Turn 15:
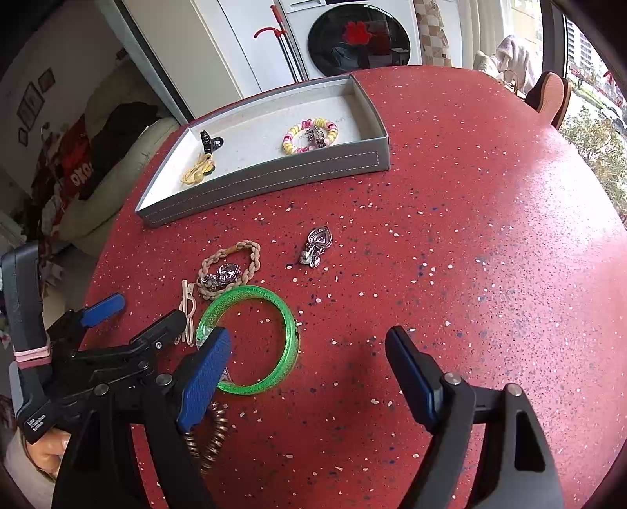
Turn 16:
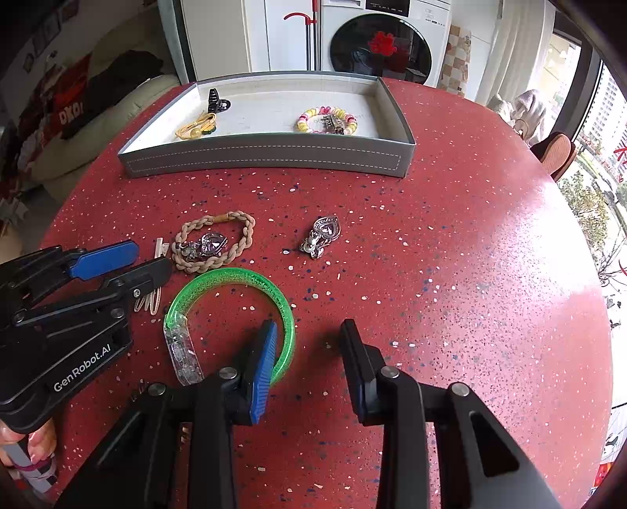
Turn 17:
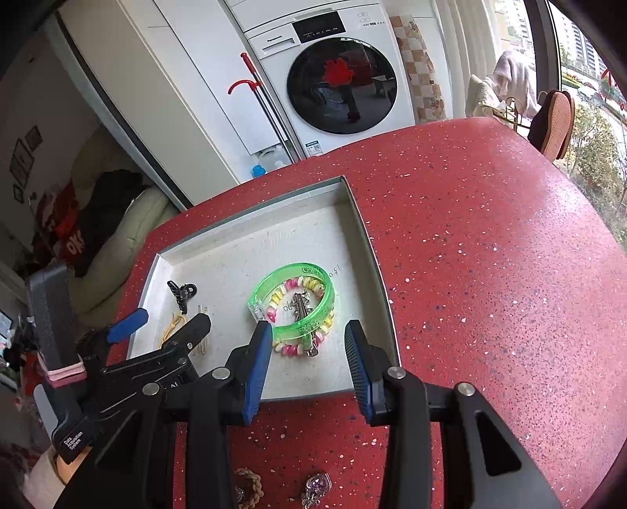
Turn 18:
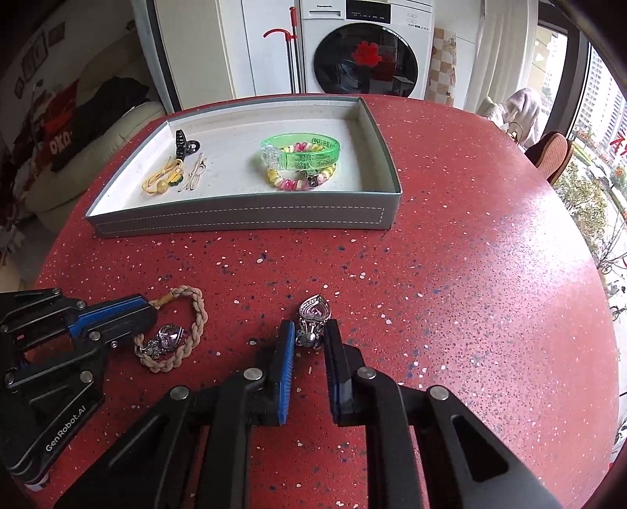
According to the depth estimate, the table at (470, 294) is 14.3 centimetres from the camera.
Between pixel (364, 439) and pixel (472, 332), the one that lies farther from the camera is pixel (472, 332).
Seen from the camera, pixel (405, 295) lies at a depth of 14.7 centimetres.
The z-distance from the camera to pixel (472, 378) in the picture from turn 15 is 10.7 centimetres.
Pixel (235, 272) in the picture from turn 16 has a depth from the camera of 14.2 centimetres.
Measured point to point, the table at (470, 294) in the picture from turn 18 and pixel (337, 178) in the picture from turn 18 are 14.7 centimetres apart.
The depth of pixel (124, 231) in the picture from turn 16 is 17.1 centimetres.
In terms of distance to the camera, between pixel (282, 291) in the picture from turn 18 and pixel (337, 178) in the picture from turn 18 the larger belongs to pixel (337, 178) in the picture from turn 18.
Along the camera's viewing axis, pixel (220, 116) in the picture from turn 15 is 33.0 centimetres out.
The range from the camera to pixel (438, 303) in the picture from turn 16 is 13.7 centimetres.
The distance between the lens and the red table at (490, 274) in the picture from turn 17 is 16.4 centimetres.
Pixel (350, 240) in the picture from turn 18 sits 17.2 centimetres from the camera.
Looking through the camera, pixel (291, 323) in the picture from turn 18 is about 11.8 centimetres away.
